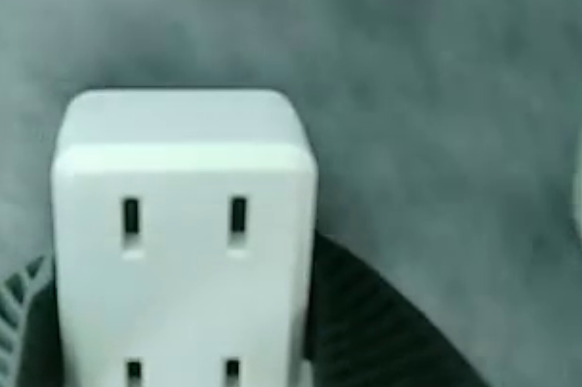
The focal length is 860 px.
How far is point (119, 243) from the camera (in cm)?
9.7
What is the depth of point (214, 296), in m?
0.10
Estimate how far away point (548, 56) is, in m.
0.11
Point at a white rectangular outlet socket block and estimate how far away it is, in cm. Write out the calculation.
Position in the image: (182, 187)
Edge pixels: (58, 291), (306, 291)
Size in pixels = 306 - 58 = 248 px
Real size ~ 2.9 cm
Depth = focal length * real size / size in pixels = 860 * 2.9 / 248 = 10.1 cm
